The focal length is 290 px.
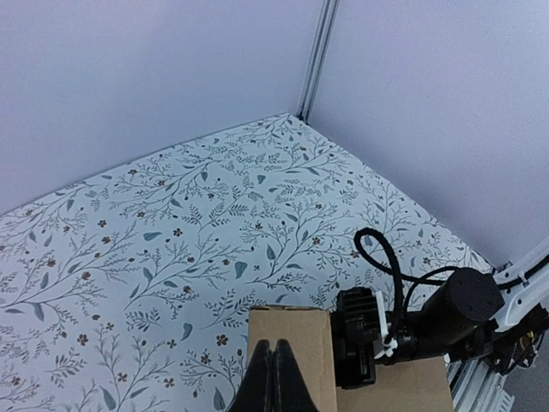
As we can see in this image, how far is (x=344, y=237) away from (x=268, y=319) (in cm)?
36.2

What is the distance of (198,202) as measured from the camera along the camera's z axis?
53.8cm

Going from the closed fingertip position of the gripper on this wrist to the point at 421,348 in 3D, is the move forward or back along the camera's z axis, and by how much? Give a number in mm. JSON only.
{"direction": "forward", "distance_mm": 158}

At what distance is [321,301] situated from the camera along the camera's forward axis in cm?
43.1

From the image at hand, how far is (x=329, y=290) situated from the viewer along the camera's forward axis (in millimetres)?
448

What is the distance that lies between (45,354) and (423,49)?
911 mm

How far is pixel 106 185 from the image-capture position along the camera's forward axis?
1.724 feet

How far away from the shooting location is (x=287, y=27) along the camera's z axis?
2.124 ft

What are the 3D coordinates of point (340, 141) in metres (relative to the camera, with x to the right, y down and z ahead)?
(0.204, -0.181, 0.848)

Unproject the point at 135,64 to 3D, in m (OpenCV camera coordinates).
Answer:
(-0.254, -0.256, 0.467)

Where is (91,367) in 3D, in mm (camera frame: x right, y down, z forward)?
(-237, 218, 291)

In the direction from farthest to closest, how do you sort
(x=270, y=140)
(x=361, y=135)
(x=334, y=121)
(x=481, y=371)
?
1. (x=334, y=121)
2. (x=361, y=135)
3. (x=270, y=140)
4. (x=481, y=371)

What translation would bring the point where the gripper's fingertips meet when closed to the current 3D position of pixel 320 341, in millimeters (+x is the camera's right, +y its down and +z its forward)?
(33, 44, 94)

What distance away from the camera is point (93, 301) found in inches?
14.09

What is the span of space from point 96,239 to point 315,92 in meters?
0.716

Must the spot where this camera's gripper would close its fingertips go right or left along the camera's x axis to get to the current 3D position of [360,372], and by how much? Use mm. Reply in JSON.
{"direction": "right", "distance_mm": 81}

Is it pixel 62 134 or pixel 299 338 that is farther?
pixel 62 134

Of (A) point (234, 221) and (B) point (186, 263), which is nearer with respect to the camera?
(B) point (186, 263)

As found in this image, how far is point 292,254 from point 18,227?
20.44 inches

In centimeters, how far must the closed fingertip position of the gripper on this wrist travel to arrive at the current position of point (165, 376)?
30.9

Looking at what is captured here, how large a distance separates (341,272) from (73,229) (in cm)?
47.8

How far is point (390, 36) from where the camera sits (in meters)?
0.599

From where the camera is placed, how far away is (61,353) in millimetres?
291

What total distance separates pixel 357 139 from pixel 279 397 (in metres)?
0.809

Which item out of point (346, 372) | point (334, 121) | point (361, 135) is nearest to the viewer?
point (346, 372)

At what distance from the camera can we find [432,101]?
0.591 m

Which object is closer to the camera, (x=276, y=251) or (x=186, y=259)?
(x=186, y=259)
